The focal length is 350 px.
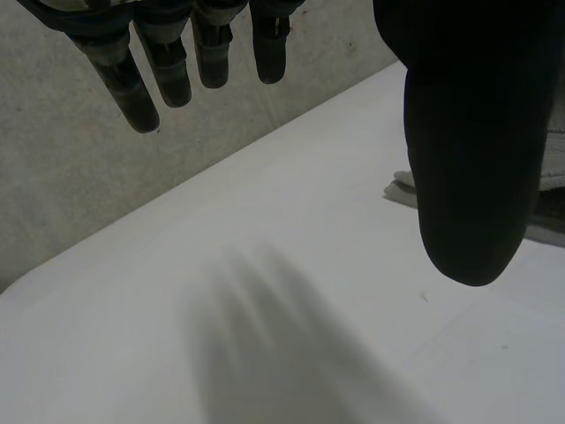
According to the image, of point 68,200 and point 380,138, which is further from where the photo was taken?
point 68,200

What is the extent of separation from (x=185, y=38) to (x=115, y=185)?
10.91 inches

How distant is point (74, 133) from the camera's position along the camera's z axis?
0.552 m

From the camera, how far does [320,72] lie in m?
0.697

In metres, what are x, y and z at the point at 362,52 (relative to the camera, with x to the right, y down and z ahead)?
(0.166, -0.340, 0.722)

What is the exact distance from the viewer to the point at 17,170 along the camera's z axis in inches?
21.04

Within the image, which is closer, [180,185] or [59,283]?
[59,283]

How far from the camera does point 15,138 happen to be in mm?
522

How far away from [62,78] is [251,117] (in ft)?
1.018

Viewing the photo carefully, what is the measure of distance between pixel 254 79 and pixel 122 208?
33.8 centimetres

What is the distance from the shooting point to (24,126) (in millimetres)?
522

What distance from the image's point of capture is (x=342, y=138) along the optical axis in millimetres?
496

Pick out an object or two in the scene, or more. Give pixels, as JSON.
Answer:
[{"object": "towel", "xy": [551, 168]}]

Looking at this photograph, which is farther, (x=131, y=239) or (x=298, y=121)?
(x=298, y=121)

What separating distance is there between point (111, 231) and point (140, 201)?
3.01 inches

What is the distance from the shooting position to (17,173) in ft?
1.759

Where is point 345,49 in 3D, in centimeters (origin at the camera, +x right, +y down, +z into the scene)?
(12.7, -33.8, 70.5)

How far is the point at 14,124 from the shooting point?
51.6 cm
